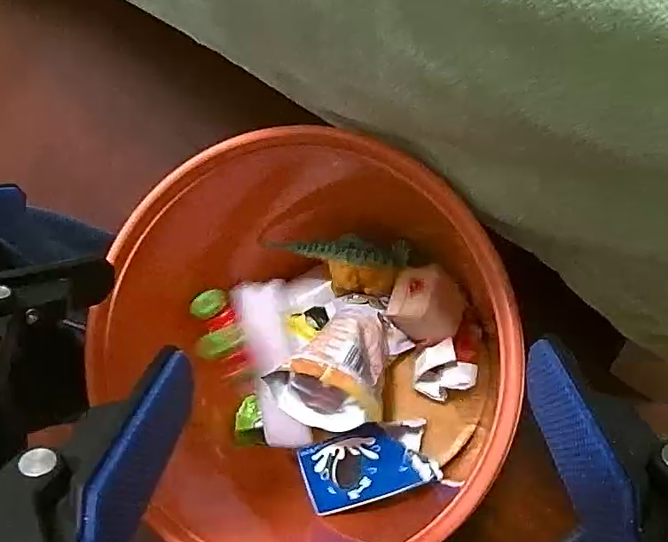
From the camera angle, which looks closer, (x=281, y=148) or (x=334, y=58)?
(x=334, y=58)

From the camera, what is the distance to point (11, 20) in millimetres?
926

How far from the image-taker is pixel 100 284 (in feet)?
0.582

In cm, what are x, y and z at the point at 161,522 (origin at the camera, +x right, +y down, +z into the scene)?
(-9.3, 13.7, 26.2)

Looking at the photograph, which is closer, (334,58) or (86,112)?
(334,58)

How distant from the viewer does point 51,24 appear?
86.1 cm

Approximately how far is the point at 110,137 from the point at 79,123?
0.086m

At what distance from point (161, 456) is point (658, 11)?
0.121 m

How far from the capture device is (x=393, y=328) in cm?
36.3

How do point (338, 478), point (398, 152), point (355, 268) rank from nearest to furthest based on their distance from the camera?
point (398, 152) < point (338, 478) < point (355, 268)

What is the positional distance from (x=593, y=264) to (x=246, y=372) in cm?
26.3

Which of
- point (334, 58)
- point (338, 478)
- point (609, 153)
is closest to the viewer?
point (609, 153)

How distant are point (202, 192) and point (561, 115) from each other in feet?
0.770

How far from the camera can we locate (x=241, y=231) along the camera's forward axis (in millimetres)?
367

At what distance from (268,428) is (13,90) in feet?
2.774

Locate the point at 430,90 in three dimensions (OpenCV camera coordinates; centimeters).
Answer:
(3.2, -5.9, 17.0)

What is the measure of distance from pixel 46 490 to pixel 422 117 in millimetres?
171

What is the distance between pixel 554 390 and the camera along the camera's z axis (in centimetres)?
10.2

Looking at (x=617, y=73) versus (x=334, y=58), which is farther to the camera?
(x=334, y=58)

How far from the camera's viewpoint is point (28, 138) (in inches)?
30.99

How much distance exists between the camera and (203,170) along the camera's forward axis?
300 millimetres

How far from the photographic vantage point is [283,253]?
410mm

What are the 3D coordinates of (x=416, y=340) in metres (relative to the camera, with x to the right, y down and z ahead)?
(0.055, 0.047, 0.361)
